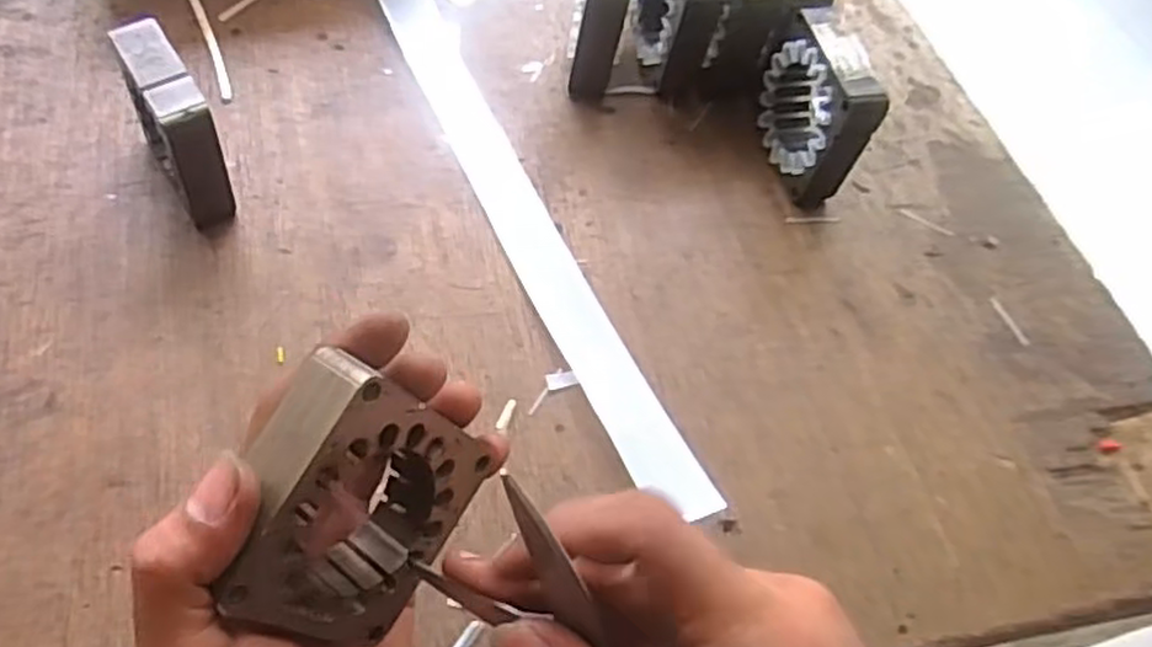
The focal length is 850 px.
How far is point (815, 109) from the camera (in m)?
0.438
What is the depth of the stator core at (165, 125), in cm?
41.8
